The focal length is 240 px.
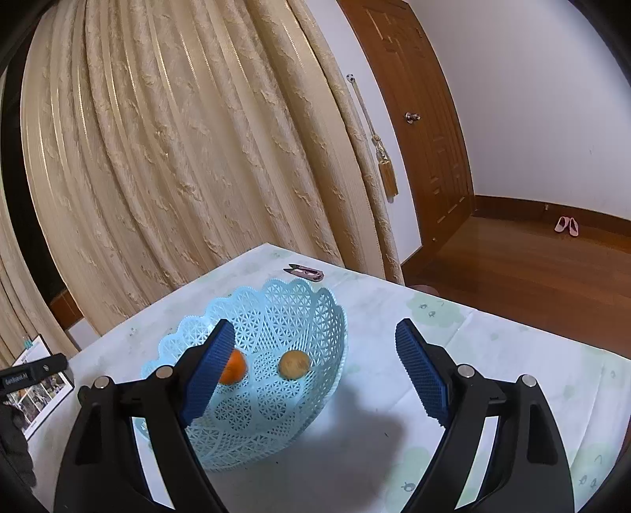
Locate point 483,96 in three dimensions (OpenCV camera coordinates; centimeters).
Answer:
(139.5, -133.3, 127.2)

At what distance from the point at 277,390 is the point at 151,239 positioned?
1.878ft

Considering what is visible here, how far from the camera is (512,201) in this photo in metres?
1.537

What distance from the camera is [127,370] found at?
28.2cm

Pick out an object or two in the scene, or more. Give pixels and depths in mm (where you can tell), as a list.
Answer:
- photo calendar (40, 390)
- light blue lattice basket (299, 299): 245 mm
- small yellow-brown fruit (294, 364): 190 mm

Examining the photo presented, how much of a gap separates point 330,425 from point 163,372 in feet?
0.434

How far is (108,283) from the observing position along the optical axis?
0.546 metres

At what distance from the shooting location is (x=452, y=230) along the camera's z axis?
1681mm

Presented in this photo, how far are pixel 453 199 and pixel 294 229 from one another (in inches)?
57.34

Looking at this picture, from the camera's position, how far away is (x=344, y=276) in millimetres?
334

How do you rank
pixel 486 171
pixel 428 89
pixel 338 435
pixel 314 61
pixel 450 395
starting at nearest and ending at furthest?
pixel 450 395 < pixel 338 435 < pixel 314 61 < pixel 428 89 < pixel 486 171

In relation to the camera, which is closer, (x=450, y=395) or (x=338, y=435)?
(x=450, y=395)

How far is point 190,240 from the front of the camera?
0.701 m

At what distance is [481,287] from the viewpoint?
1.150 m

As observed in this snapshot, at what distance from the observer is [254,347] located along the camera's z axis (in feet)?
0.824

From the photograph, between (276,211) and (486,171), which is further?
(486,171)

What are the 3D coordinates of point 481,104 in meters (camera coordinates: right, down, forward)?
(1.396, -1.275, 1.332)

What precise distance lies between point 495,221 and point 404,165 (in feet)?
3.799
